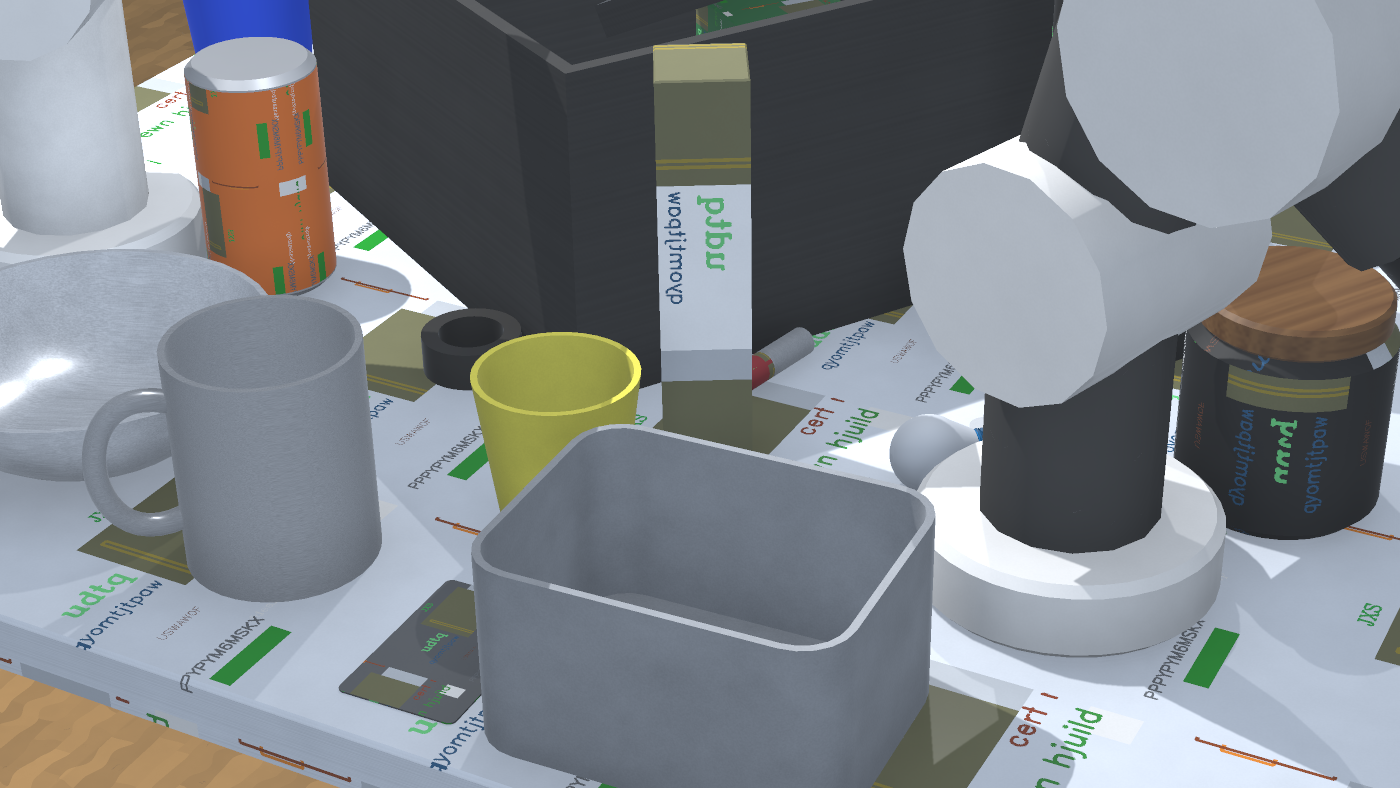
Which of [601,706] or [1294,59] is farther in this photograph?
[601,706]

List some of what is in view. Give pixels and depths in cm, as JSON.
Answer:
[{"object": "mug", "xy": [258, 449], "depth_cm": 98.7}]

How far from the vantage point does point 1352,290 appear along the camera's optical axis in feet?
3.385

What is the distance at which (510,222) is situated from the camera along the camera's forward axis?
1174 millimetres

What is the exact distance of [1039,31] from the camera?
121.2 cm

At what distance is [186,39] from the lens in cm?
350.9

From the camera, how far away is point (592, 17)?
4.667 ft

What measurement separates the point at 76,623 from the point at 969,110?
0.498 m

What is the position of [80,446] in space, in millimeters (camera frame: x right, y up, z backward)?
(-267, -23, -1053)

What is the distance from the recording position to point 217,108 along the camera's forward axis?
1.207 metres

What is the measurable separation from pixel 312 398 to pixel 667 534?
154 mm

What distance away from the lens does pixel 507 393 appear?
1054 mm

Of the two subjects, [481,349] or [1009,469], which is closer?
[1009,469]

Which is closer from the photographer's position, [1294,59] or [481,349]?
[1294,59]

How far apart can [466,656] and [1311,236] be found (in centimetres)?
56.3

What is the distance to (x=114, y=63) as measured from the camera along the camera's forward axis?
4.035 ft

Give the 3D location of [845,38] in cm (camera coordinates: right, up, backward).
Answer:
(6.9, 16.7, -115.0)

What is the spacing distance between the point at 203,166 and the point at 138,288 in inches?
3.05
